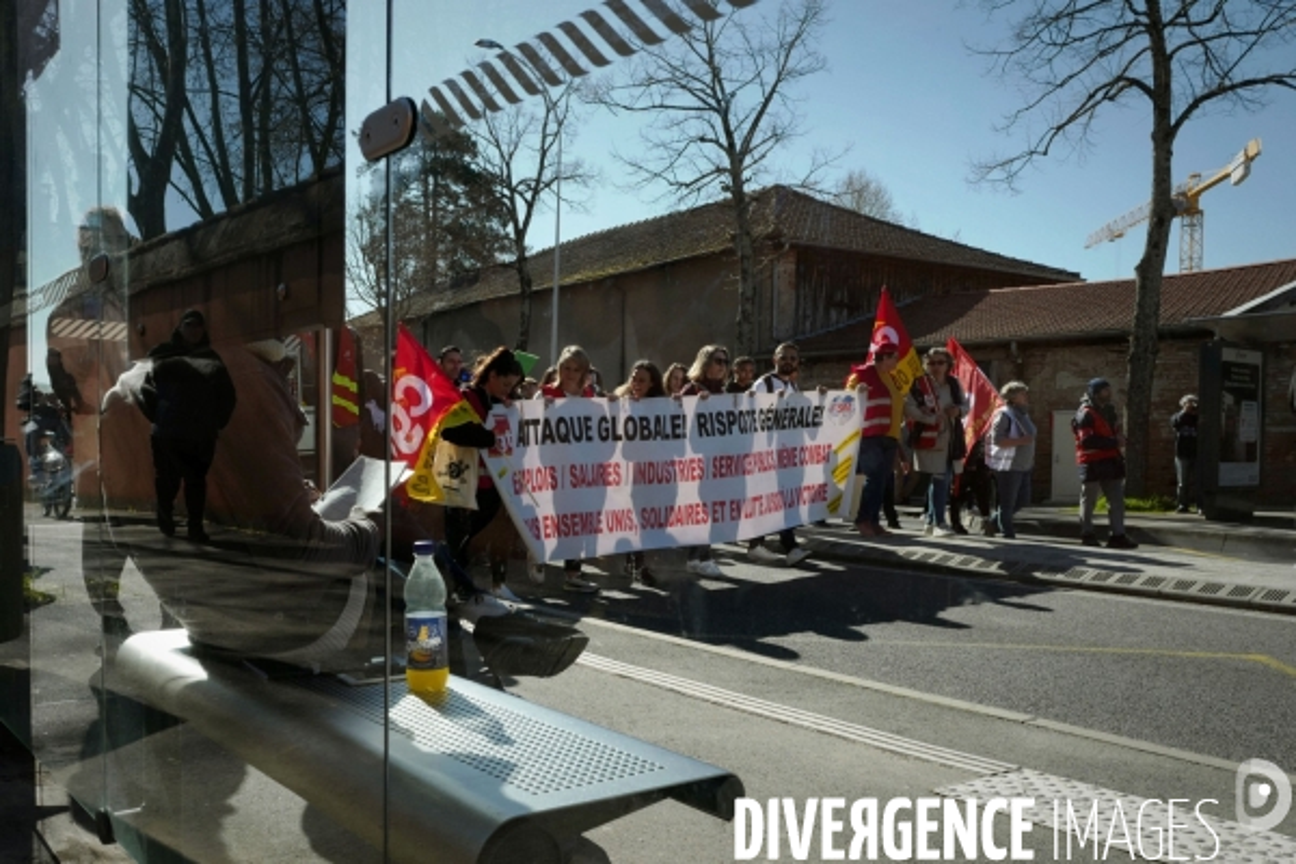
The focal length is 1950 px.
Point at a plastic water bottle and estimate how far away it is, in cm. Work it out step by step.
Pixel: (426, 625)
Opposite edges: (424, 541), (428, 692)
Size in the image = √((428 − 424)² + (692 − 541)²) = 151 px
Actual size ≈ 22.5 cm
Depth = focal length × actual size ÷ size in the image = 1950 × 22.5 ÷ 151 = 290.6 cm
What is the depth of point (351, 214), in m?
2.831
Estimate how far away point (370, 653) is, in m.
2.986
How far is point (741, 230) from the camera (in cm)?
250.7
